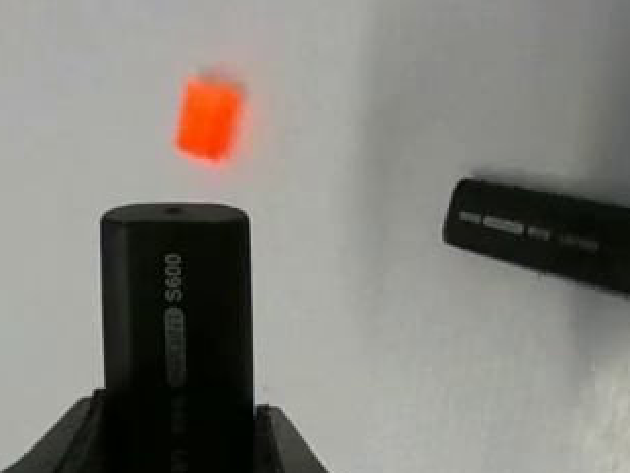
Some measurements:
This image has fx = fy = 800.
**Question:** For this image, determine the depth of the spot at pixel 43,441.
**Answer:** 109 millimetres

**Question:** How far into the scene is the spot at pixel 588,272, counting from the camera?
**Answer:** 258 millimetres

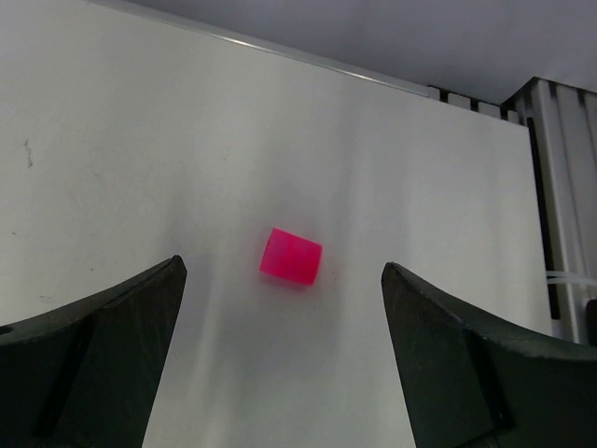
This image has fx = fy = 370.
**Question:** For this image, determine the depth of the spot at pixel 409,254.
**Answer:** 234 millimetres

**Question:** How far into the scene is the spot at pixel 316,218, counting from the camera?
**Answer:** 228 millimetres

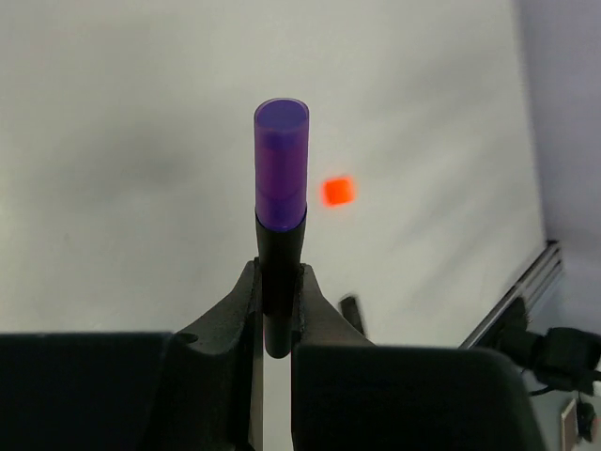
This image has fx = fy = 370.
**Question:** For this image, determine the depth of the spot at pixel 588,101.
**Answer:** 627 millimetres

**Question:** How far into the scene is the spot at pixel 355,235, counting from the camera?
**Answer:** 434 millimetres

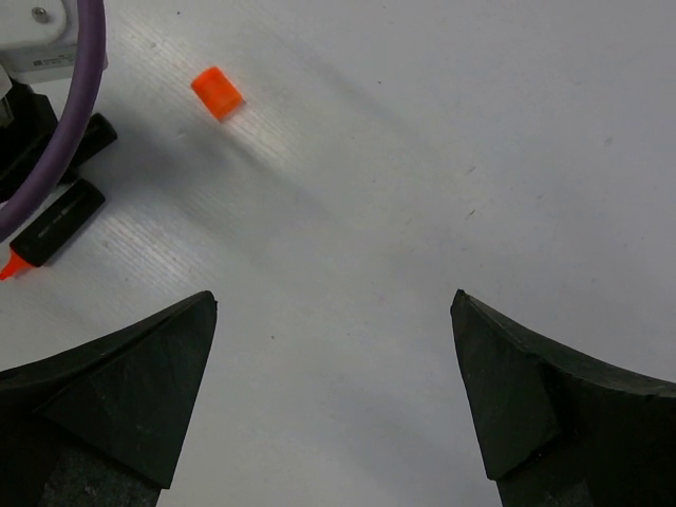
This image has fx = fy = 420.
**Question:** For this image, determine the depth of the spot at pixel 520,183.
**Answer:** 342 millimetres

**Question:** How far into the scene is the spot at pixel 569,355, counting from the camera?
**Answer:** 90 millimetres

